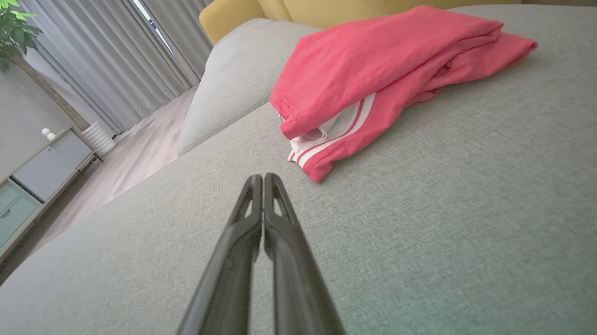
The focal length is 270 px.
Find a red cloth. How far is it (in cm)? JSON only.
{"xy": [393, 56], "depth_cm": 23.0}
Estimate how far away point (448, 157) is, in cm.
18.8
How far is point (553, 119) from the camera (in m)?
0.17
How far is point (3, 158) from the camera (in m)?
2.30
